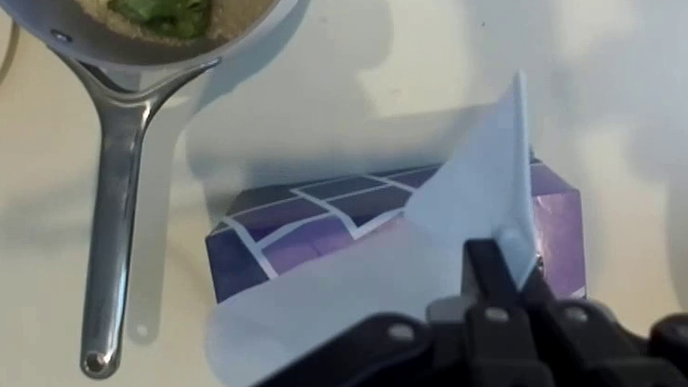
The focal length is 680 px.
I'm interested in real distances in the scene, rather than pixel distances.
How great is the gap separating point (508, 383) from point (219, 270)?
1.100 feet

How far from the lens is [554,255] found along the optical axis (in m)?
0.411

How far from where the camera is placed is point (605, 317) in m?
0.126

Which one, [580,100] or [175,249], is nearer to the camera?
[580,100]

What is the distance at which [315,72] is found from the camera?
1.670 ft

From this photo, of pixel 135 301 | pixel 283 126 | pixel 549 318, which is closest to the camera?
pixel 549 318

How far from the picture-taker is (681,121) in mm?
510

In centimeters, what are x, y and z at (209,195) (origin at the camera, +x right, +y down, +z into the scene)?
(-10.3, 0.2, 53.3)

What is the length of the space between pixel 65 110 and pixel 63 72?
0.092 feet

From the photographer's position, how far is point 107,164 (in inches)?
16.05

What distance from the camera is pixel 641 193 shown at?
1.717 feet

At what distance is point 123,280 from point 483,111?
28.1cm

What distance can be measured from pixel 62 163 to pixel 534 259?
1.506 feet

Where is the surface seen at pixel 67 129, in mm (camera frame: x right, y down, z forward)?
(-208, -48, 525)

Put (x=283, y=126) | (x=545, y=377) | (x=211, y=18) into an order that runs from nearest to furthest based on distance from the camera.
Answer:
(x=545, y=377) → (x=211, y=18) → (x=283, y=126)

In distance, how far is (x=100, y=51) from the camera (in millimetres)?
417

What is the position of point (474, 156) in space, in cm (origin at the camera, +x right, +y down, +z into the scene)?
(3.6, -1.0, 18.8)

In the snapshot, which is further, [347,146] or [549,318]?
[347,146]

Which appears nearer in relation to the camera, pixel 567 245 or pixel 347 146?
pixel 567 245

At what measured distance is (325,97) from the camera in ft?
1.684

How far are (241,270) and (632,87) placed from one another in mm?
317

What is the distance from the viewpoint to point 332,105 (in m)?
0.515

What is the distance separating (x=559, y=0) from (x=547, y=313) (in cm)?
41.5
